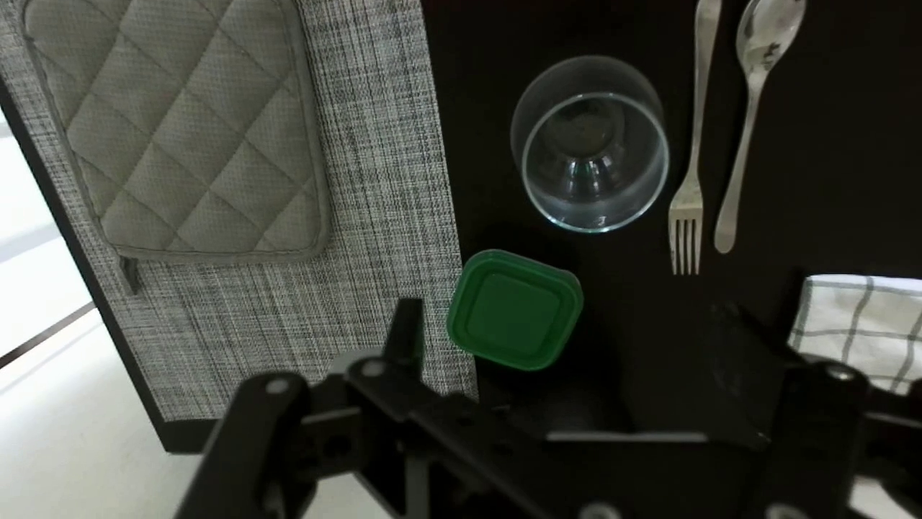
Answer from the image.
[request] Camera-to-fork range?
[reply] Approximately 36.5 centimeters.
[request] Before I do anything, I need to know how wide the green-lidded container is.
[reply] Approximately 9.1 centimeters.
